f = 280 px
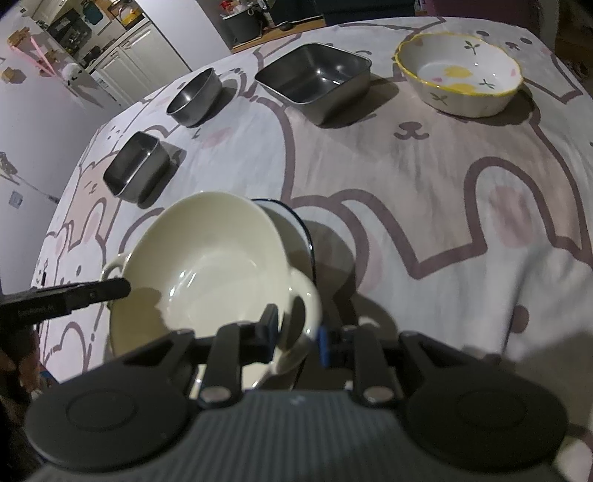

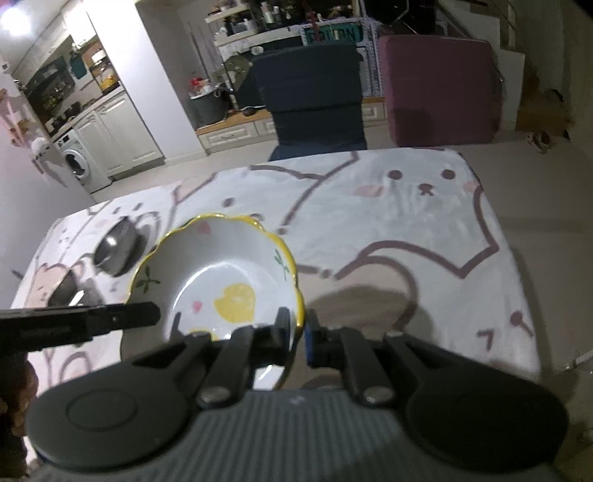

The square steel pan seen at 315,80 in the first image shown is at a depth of 324 mm.
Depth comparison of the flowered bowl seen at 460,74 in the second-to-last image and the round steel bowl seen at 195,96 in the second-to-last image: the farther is the round steel bowl.
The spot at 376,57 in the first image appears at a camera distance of 317 mm.
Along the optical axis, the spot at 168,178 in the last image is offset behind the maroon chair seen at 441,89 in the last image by 839 mm.
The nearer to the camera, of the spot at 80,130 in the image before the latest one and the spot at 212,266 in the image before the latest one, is the spot at 212,266 in the image before the latest one.
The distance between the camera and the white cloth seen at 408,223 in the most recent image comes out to 333 mm.
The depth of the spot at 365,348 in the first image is 79 mm.
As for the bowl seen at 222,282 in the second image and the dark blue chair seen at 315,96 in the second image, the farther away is the dark blue chair.
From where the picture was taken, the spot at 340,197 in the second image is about 387 mm away.
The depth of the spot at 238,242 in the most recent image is 169 mm.
